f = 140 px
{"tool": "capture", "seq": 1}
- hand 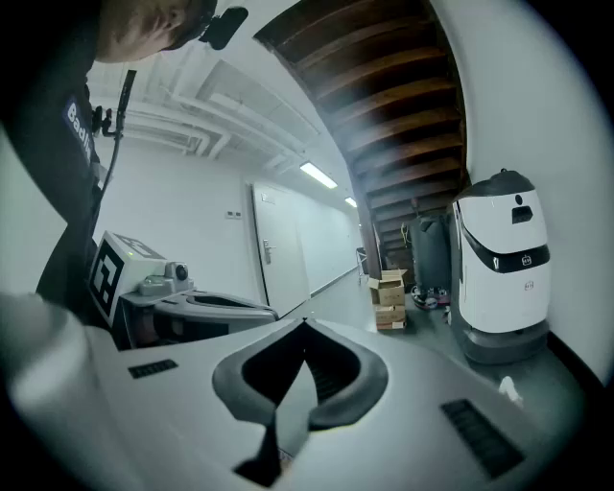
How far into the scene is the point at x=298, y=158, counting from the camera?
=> 204 centimeters
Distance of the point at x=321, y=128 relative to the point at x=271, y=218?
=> 141 centimeters
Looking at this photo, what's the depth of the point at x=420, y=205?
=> 152 centimeters
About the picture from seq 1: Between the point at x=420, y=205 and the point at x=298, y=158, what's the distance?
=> 184 centimeters
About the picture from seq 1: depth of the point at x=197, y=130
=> 107 centimeters
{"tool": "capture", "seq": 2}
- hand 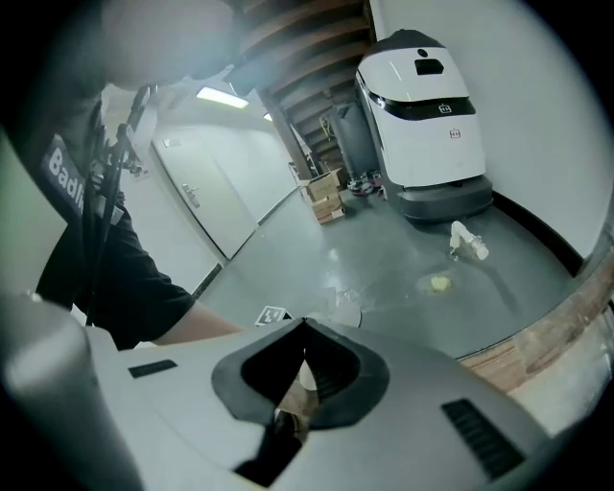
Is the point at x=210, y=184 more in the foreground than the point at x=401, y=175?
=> nope
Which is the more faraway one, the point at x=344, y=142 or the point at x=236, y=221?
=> the point at x=236, y=221
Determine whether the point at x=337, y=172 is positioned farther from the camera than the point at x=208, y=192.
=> yep
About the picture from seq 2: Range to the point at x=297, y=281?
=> 89 centimeters
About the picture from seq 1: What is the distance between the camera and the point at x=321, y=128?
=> 152 centimeters
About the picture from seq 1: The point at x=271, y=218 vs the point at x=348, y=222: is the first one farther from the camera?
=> nope
